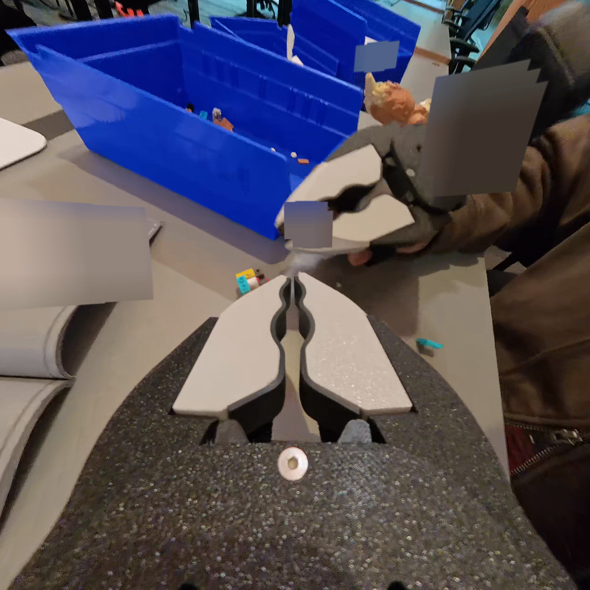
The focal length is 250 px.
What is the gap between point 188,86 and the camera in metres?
0.386

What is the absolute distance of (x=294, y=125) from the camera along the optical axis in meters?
0.362

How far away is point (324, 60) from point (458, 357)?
2.619 feet

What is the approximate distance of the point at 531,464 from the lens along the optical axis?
20.9cm

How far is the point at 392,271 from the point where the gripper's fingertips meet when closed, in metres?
0.188

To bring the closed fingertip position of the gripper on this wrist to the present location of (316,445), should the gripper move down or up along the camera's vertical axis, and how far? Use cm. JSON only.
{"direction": "down", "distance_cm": 4.1}

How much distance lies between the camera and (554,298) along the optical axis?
248 mm

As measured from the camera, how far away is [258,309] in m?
0.100

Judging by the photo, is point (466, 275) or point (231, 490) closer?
point (231, 490)

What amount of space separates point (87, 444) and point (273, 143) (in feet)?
1.376

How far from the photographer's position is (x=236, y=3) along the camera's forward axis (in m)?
3.504

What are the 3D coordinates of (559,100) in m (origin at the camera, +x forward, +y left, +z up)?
(0.117, -0.125, 0.092)

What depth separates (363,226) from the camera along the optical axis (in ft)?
0.552

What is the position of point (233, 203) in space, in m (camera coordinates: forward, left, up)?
(0.261, 0.065, 0.097)

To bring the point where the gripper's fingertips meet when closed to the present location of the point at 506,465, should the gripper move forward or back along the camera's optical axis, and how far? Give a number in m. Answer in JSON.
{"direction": "forward", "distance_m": 0.051}

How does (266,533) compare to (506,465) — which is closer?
(266,533)

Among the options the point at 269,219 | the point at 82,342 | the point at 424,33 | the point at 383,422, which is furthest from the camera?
the point at 424,33

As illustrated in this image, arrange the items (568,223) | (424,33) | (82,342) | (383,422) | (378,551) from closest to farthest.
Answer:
(378,551) < (383,422) < (82,342) < (568,223) < (424,33)

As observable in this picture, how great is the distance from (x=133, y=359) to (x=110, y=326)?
36 mm

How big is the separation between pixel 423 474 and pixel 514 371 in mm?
295

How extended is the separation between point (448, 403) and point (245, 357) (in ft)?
0.191

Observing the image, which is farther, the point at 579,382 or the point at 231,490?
the point at 579,382

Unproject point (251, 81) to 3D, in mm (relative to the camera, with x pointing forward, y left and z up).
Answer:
(347, 61, 298)

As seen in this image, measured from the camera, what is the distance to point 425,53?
126.9cm

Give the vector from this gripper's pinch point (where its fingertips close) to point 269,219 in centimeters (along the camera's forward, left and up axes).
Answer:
(11.1, 2.6, 6.8)

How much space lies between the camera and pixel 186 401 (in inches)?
2.59

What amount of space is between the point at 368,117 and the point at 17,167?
581 millimetres
